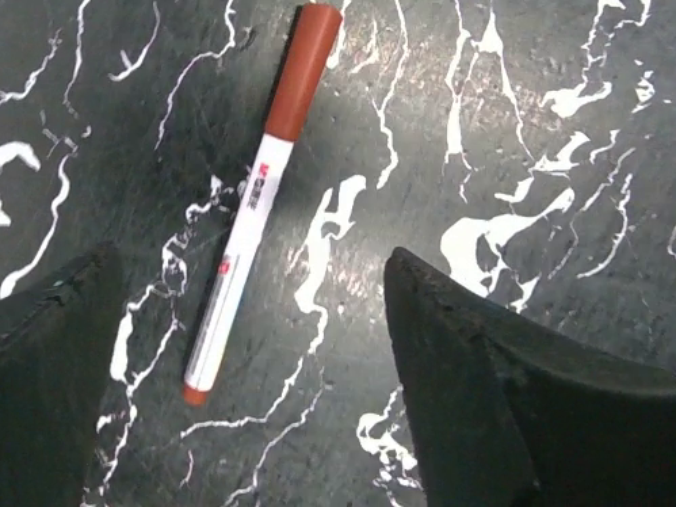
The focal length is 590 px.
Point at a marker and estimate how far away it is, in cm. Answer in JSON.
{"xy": [320, 19], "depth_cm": 17.0}
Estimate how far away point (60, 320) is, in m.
0.10
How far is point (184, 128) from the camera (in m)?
0.19
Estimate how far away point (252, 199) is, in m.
0.19
